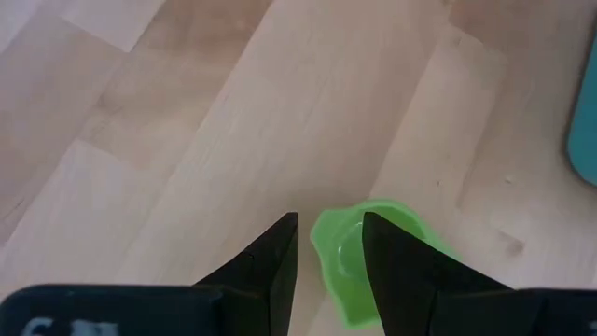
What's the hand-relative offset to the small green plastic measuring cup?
The fingertips need to go 0.006 m right, 0.017 m down and 0.023 m forward.
